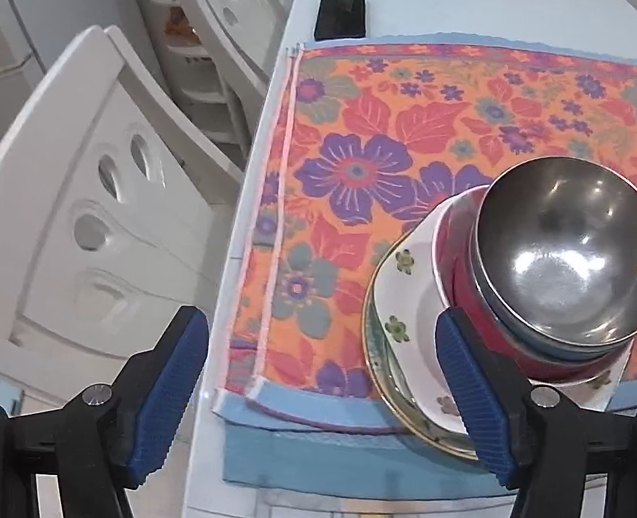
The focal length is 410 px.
Q: Is point (236, 496) more in the foreground than point (252, 147)?
A: yes
Q: Is the distance from the camera to point (274, 263) smaller than the distance from the camera to point (72, 467)?
A: no
Q: Point (367, 267) — depth? Tell me briefly.
A: The z-distance from the camera to point (367, 267) is 33.4 cm.
Q: Is the gap between the camera and point (433, 248) smaller than 10 cm?
A: no
